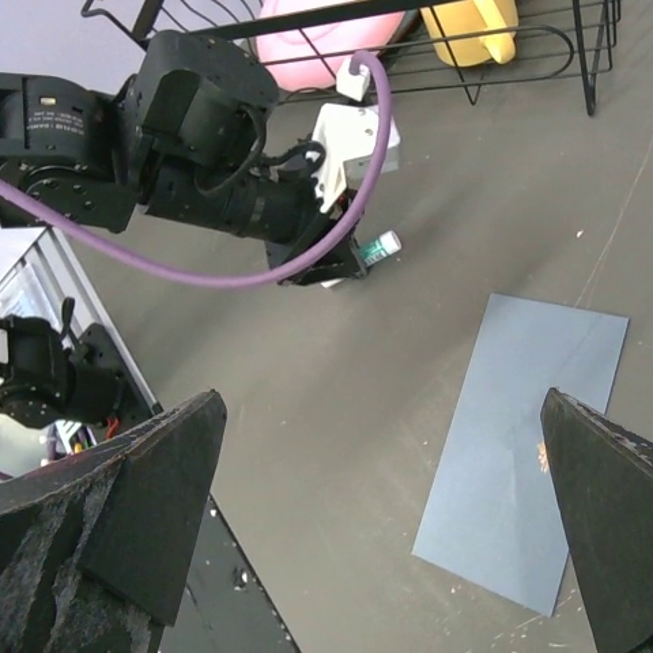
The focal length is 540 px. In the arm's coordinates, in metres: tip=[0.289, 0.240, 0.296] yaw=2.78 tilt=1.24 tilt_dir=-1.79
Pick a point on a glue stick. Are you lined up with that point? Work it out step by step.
Glue stick: pixel (387, 245)
Where the gripper would land if it went straight down: (533, 476)
Error right in the picture: about -0.109 m
Error up in the picture: about 0.203 m
Picture right, in the arm's axes = (cos(yaw), sin(yaw)) = (cos(2.78), sin(2.78)) = (-0.935, 0.354)
Picture up, in the arm's axes = (-sin(yaw), cos(yaw)) = (-0.354, -0.935)
Move = error right * picture right + error up * picture up = -0.109 * (-0.935, 0.354) + 0.203 * (-0.354, -0.935) = (0.030, -0.228) m
Goal = tip + move = (0.289, 0.240) + (0.030, -0.228) = (0.319, 0.012) m
Distance to move = sqrt(0.030^2 + (-0.228)^2) = 0.230 m
Lined up (within 0.02 m)? 0.230 >= 0.02, so no
